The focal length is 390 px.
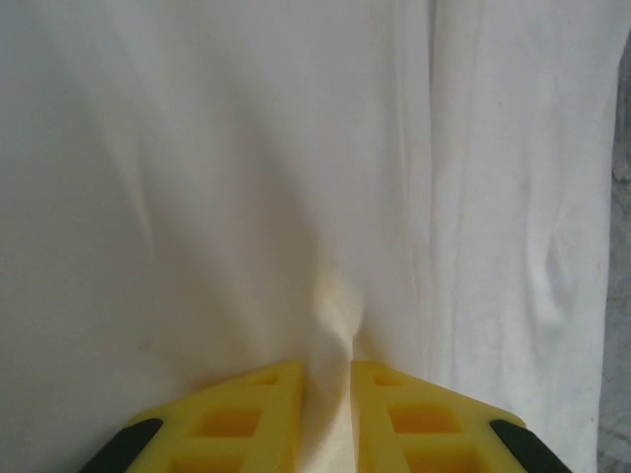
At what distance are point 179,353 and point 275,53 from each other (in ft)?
0.221

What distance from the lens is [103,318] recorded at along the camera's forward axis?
0.223ft

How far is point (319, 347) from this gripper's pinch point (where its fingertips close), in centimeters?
0.9

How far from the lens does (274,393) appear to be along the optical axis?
0.239 ft

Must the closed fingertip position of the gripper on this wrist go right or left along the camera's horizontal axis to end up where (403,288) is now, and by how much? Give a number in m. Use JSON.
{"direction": "right", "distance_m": 0.022}

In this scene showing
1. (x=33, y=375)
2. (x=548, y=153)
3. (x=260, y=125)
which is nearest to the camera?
(x=33, y=375)

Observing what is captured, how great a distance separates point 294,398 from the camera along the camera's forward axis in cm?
7.6

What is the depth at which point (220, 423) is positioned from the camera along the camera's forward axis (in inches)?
2.78

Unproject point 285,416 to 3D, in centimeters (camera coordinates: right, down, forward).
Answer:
(-0.6, 3.1, 6.6)

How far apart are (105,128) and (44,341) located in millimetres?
37

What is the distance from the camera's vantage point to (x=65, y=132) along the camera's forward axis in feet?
0.208

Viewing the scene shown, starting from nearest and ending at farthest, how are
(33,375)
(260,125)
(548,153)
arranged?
(33,375)
(260,125)
(548,153)

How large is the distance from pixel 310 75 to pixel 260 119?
18mm

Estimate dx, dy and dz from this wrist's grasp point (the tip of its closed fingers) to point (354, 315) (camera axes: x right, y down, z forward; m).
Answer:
(0.007, -0.015, 0.006)

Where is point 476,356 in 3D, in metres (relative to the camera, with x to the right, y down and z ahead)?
(0.059, 0.045, 0.145)

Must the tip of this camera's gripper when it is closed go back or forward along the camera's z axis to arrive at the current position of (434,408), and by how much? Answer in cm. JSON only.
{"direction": "back", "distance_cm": 2.3}

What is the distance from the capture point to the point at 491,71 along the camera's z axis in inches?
5.34

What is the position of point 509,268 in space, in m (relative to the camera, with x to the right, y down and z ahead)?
(0.076, 0.013, 0.155)

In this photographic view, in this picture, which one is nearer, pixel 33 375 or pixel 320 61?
pixel 33 375

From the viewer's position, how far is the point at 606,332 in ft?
0.754

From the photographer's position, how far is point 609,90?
181 mm

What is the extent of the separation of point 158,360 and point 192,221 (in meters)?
0.027

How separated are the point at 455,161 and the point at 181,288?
95 millimetres

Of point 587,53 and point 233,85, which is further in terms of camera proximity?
point 587,53

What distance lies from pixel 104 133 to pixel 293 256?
0.147 feet

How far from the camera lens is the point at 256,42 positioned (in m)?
0.084

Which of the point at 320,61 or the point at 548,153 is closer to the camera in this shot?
the point at 320,61
